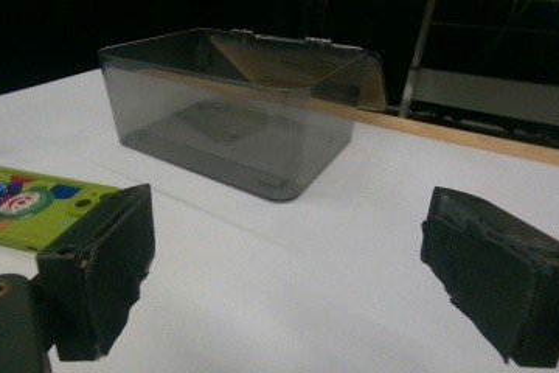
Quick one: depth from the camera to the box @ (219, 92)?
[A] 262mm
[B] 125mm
A
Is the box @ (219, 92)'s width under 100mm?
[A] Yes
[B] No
B
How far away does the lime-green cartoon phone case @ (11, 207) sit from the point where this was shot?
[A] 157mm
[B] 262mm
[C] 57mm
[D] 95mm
B
